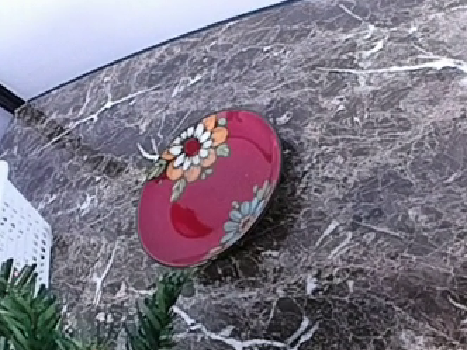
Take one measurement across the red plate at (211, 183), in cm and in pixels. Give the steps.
Real size ≈ 15.5 cm
Edges: (153, 258), (263, 118)
Apparent size = √((263 - 153)² + (258 - 118)²) = 178 px
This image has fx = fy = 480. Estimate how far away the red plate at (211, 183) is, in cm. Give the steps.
Distance from the camera = focal length × real size / apparent size = 480 × 15.5 / 178 = 41.8 cm
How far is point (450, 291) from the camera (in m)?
0.279
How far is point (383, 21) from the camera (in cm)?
40.0
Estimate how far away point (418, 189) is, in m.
0.319
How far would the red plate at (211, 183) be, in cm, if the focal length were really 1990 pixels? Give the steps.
Distance from the camera = focal length × real size / apparent size = 1990 × 15.5 / 178 = 173.3 cm
